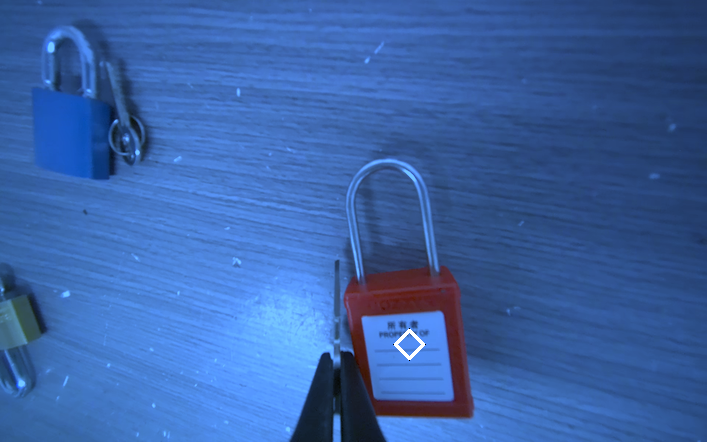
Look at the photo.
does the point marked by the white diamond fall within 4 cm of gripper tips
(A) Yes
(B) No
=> A
